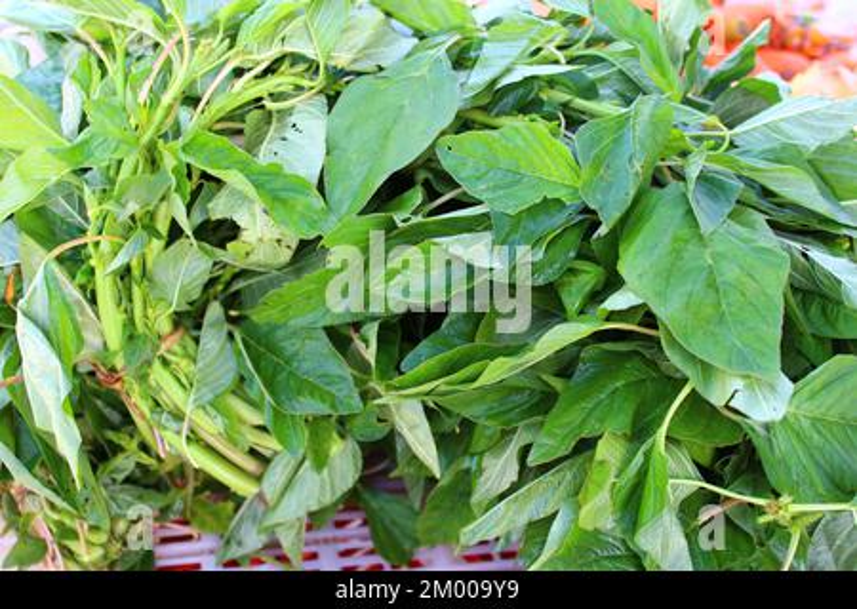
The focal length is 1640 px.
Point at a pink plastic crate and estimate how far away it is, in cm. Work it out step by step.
Location: (322, 552)
Edges: (155, 549), (513, 556)
Size in pixels = √((513 − 155)² + (556 − 549)²) = 358 px
Real size ≈ 24.9 cm
Depth = focal length × real size ÷ size in pixels = 1640 × 24.9 ÷ 358 = 114.1 cm
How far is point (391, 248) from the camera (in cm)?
90.0
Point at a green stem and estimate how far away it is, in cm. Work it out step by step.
Location: (202, 421)
Edges: (153, 364), (258, 474)
Size in pixels = √((258 − 153)² + (474 − 364)²) = 152 px
Real size ≈ 9.0 cm
Depth = focal length × real size ÷ size in pixels = 1640 × 9.0 ÷ 152 = 97.1 cm
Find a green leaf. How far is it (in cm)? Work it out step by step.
Location: (709, 282)
Edges: (638, 204), (777, 373)
Size in pixels = √((777 − 638)² + (373 − 204)²) = 219 px
Real size ≈ 11.1 cm
Depth = focal length × real size ÷ size in pixels = 1640 × 11.1 ÷ 219 = 83.1 cm
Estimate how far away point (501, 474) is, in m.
0.96
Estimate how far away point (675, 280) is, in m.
0.83
